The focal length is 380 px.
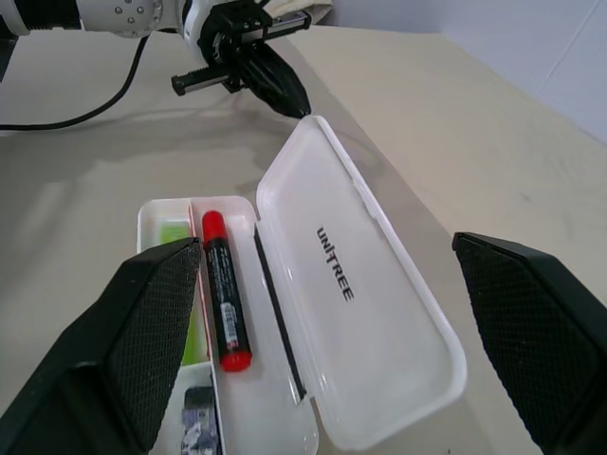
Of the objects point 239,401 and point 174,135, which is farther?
point 174,135

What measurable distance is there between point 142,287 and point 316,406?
0.589ft

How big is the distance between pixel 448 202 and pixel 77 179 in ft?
1.122

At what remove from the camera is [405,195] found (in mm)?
375

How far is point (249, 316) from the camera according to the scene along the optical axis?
0.817ft

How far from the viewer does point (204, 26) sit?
29.3 cm

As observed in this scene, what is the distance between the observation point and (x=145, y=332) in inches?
2.65

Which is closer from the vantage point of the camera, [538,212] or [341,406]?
[341,406]

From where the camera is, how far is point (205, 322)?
0.234 m

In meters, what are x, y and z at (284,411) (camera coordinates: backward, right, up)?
(-0.209, -0.008, -0.104)

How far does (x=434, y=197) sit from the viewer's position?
1.256 ft

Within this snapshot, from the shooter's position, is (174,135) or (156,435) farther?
(174,135)

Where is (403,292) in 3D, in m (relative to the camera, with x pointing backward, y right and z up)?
(-0.171, 0.048, -0.030)

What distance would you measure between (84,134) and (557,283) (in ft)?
1.223

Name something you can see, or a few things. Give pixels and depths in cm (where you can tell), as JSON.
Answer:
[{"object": "red marker", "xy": [227, 303], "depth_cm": 23.8}, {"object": "lid", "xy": [379, 321]}]

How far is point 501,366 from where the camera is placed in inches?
3.15

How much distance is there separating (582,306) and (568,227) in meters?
0.412

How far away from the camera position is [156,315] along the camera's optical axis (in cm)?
7.2
